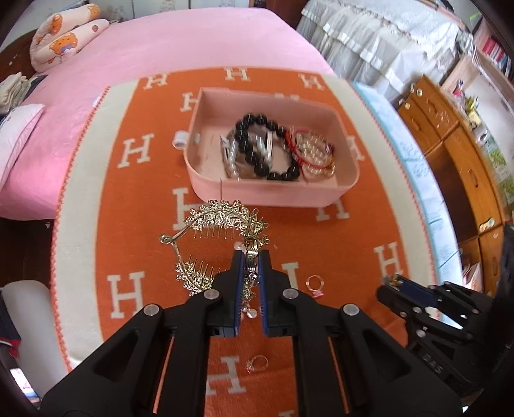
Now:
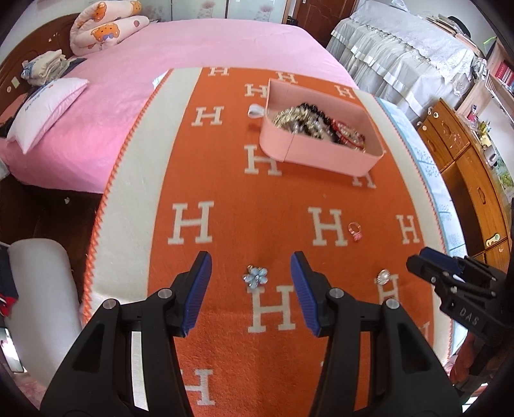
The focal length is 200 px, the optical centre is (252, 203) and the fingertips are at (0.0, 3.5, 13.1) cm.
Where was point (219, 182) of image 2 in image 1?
[147, 245]
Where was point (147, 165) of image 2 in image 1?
[79, 228]
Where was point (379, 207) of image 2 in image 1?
[352, 243]
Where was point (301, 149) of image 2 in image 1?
[241, 190]
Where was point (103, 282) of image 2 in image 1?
[73, 349]
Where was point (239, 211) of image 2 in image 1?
[171, 281]
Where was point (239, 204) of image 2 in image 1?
[170, 273]
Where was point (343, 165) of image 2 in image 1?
[302, 198]
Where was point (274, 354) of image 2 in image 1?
[229, 410]
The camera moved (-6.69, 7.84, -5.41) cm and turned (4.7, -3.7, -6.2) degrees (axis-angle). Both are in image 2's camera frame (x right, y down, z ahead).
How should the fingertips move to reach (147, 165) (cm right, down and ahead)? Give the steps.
In image 1: (79, 228)
Lens distortion: too large to triangulate
Depth by eye ~ 24.9 cm
Right of the camera ~ -14.7 cm
Down from the camera ~ -5.3 cm
From the fingertips = (right, down, depth) - fingertips = (-14.7, -5.3, 24.9) - (0.0, 3.5, 13.1) = (-14.7, -8.8, 11.8) cm
Between the fingers? no
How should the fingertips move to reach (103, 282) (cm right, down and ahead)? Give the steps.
In image 1: (73, 349)
Lens distortion: too large to triangulate
Depth by eye ~ 17.1 cm
Right of the camera ~ -17.4 cm
Down from the camera ~ 9.3 cm
From the fingertips = (right, down, depth) - fingertips = (-17.4, 9.3, 17.1) - (0.0, 3.5, 13.1) = (-17.4, 5.8, 4.0) cm
Between the fingers? no
